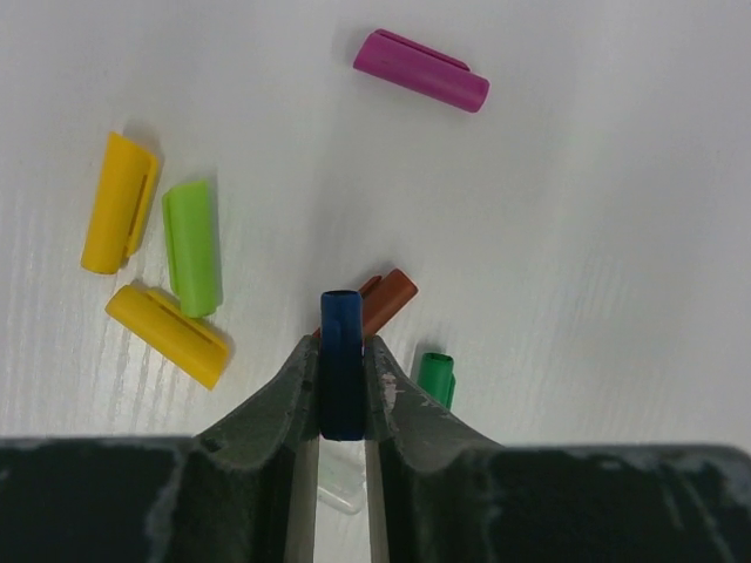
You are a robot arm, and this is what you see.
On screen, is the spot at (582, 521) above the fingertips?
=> no
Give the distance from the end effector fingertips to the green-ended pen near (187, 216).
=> approx. 2.4 inches
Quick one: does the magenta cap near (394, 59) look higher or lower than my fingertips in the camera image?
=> higher
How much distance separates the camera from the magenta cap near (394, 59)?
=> approx. 5.9 inches
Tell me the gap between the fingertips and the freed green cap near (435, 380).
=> approx. 1.6 inches
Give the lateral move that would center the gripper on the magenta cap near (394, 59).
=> right by 0.6 inches
